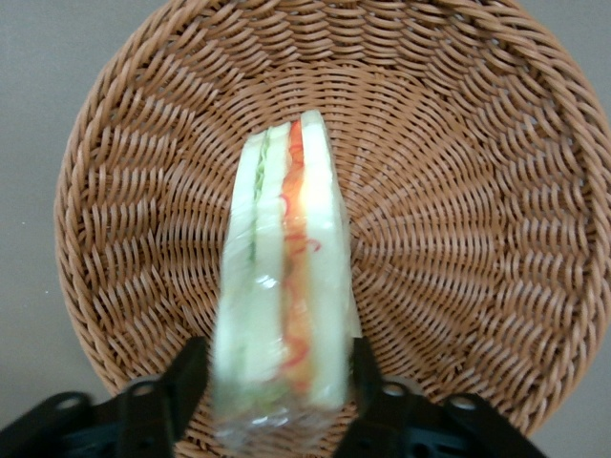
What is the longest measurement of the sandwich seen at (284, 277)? 5.4 in
